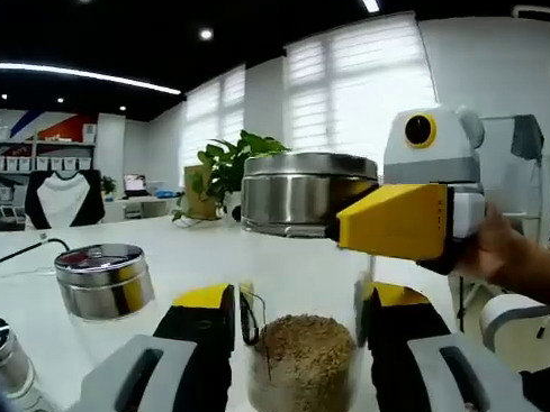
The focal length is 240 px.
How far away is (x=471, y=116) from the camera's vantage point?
126 mm

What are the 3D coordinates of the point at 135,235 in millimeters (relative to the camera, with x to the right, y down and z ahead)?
(-476, 109, 703)

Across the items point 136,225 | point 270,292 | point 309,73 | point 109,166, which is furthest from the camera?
point 109,166

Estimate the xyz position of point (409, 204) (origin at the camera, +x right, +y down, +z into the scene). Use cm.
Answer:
(3.9, 0.0, 6.0)

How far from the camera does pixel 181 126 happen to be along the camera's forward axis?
406.3 cm

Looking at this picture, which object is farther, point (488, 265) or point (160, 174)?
point (160, 174)

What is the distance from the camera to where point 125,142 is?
439.9 centimetres

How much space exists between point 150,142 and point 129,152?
0.59m

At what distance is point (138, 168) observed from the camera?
15.411 ft

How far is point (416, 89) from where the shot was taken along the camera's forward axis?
5.798ft

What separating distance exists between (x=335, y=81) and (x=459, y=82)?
52.44 inches

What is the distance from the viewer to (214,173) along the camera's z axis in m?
0.90

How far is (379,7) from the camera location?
148.5cm

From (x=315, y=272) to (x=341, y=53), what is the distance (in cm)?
278.9

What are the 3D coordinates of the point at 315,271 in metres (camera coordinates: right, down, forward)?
(0.013, 0.022, 0.076)

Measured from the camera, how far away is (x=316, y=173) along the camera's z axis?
0.233 ft

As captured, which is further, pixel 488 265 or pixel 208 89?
pixel 208 89

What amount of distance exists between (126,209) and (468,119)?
14.703ft

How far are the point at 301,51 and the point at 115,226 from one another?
2733 mm

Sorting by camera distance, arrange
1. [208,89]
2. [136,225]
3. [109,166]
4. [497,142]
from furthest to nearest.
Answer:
[109,166] > [208,89] > [497,142] > [136,225]

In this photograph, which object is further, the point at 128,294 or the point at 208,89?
the point at 208,89

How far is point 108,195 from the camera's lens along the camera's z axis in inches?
100.31

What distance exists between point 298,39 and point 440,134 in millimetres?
3049
